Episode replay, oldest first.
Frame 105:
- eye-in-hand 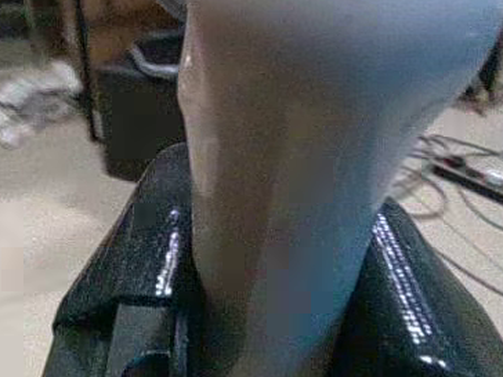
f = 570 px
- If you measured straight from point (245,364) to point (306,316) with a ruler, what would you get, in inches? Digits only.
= 0.4
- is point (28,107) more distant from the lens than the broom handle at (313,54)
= yes
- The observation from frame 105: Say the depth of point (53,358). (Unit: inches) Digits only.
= 2.6
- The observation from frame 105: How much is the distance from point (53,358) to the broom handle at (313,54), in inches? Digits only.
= 1.8
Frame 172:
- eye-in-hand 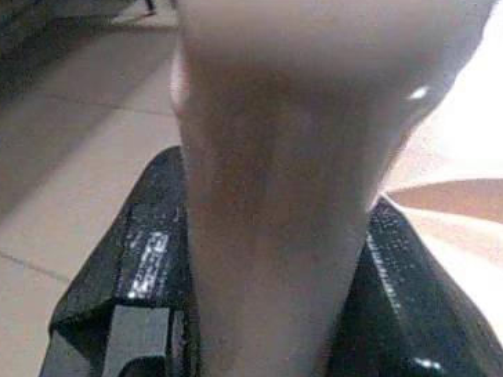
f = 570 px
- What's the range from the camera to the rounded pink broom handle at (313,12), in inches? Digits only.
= 2.2
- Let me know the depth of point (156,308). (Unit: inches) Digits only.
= 2.3
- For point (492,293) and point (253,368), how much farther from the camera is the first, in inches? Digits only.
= 16.3
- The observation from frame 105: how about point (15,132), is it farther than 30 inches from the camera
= yes
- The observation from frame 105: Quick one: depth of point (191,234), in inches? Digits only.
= 2.5
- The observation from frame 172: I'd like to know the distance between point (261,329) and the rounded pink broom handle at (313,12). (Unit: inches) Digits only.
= 1.4
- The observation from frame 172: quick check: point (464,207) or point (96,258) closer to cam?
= point (96,258)
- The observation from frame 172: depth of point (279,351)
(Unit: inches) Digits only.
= 2.7
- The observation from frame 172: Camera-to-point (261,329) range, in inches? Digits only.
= 2.6
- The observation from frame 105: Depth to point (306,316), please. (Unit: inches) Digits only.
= 2.5
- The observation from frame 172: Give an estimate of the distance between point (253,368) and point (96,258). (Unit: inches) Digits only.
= 0.9
